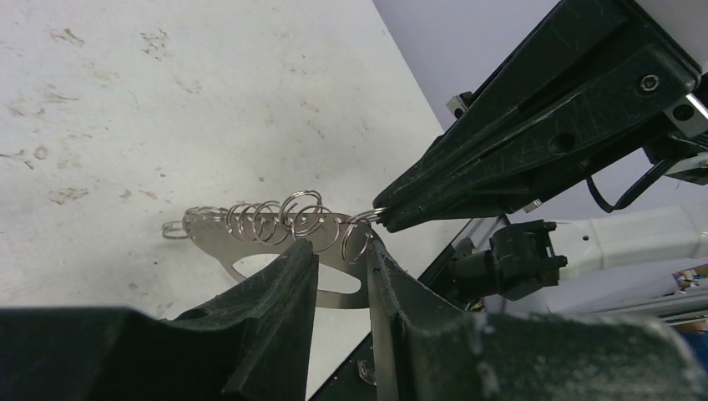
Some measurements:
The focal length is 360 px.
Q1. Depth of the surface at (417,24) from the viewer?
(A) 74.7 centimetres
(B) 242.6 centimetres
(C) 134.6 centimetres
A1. (A) 74.7 centimetres

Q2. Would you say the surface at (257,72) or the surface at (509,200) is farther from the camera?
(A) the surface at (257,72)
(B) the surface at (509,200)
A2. (A) the surface at (257,72)

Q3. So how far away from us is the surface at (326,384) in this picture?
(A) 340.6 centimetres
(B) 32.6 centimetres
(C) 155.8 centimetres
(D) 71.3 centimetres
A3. (B) 32.6 centimetres

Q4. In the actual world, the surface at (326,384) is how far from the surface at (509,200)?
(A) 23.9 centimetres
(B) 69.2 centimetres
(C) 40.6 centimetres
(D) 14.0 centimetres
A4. (A) 23.9 centimetres

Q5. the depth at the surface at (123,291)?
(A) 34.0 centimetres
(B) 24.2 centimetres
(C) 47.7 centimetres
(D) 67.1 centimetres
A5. (B) 24.2 centimetres

